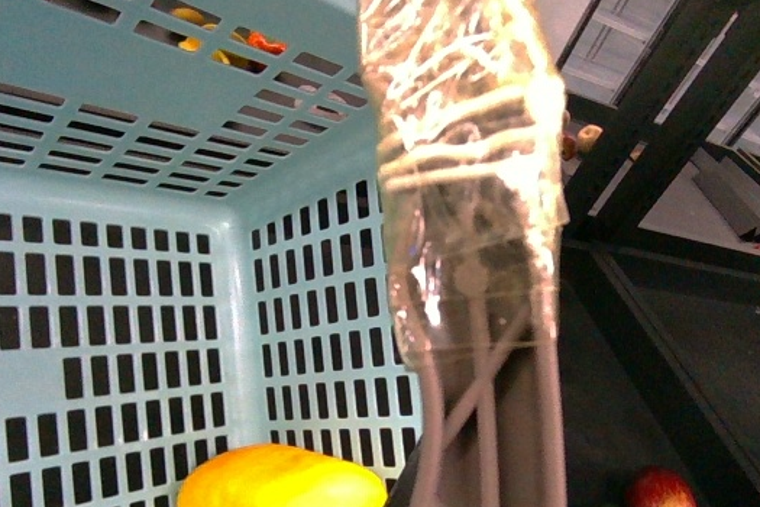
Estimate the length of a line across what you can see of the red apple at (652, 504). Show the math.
Actual span ≈ 8.8 cm
Endpoints: (626, 504), (697, 504)
Span in the image = 697 - 626 = 71 px
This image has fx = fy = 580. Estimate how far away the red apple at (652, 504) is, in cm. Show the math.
Distance = focal length × actual span / span in the image = 580 × 8.8 / 71 = 71.9 cm
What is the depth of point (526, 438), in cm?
6.7
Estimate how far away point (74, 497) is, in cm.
28.9
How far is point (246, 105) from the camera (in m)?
0.24
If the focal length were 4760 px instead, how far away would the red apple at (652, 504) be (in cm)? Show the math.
Distance = focal length × actual span / span in the image = 4760 × 8.8 / 71 = 590.0 cm
